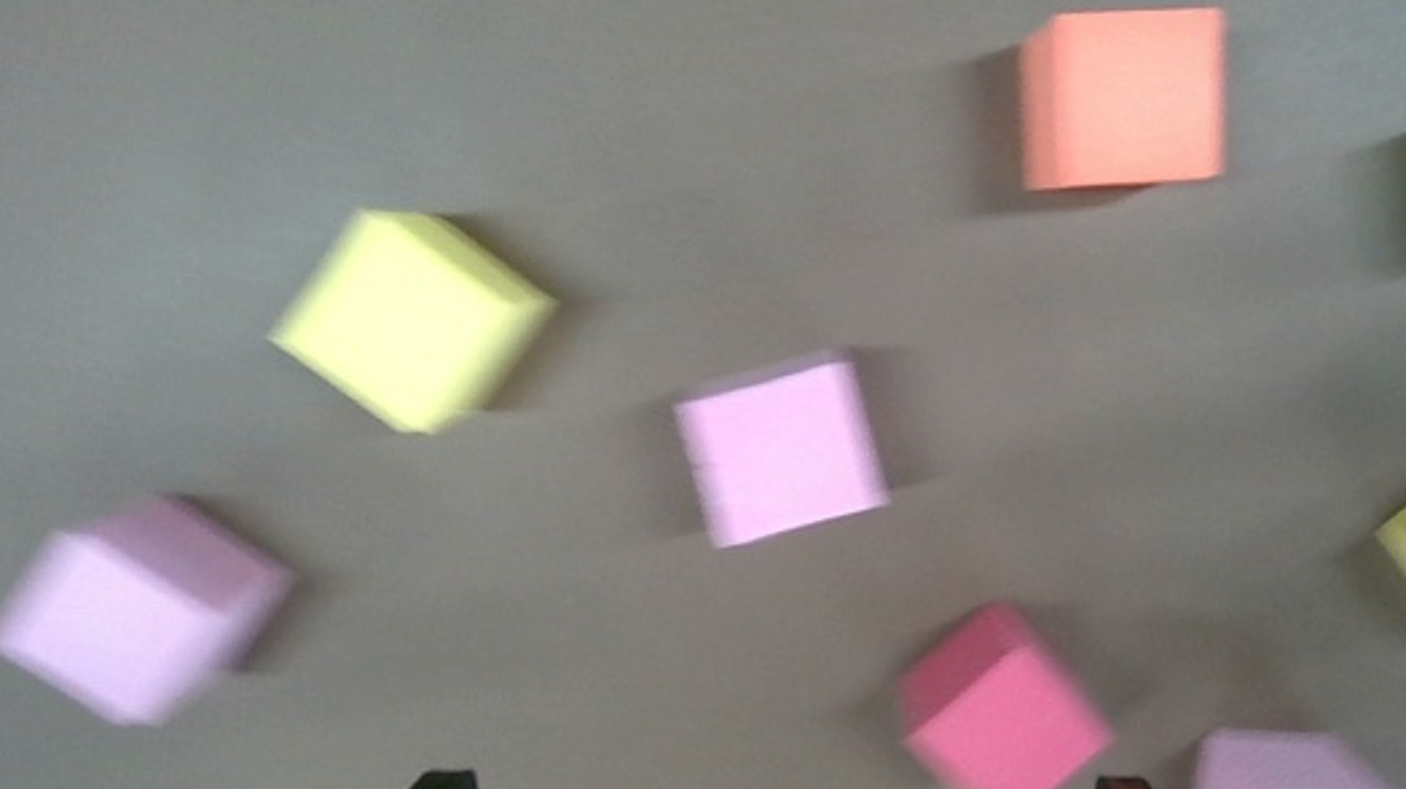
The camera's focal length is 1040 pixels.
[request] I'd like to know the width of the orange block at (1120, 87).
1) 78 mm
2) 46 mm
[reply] 1
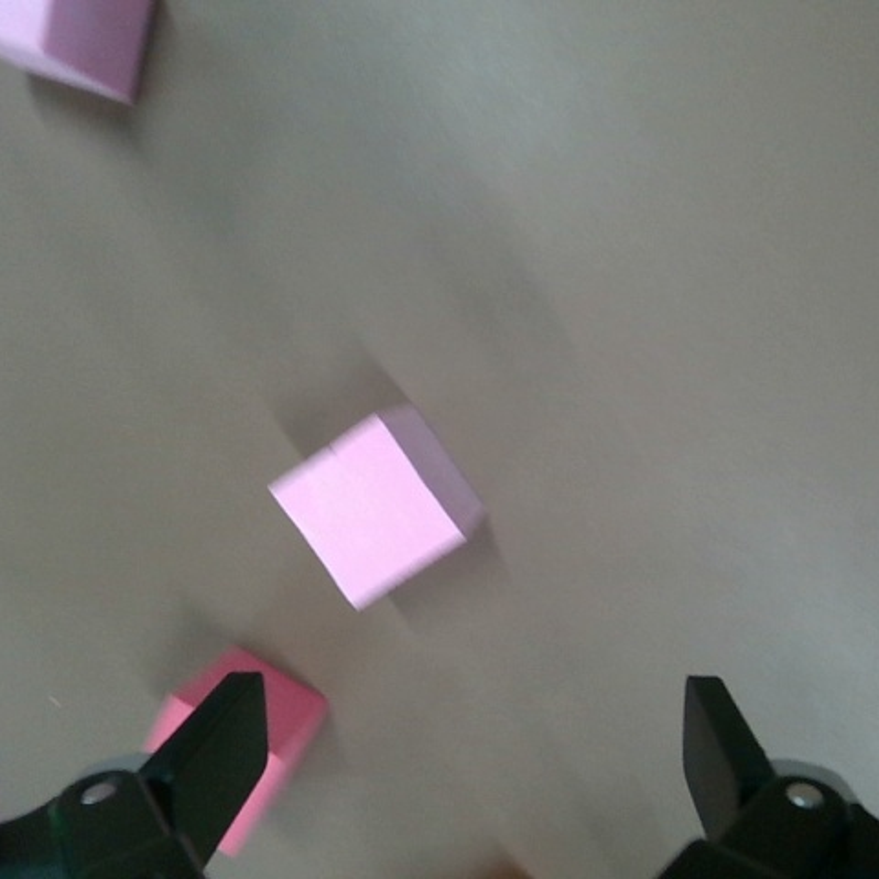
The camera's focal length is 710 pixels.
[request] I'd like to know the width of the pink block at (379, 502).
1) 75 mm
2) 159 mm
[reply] 1
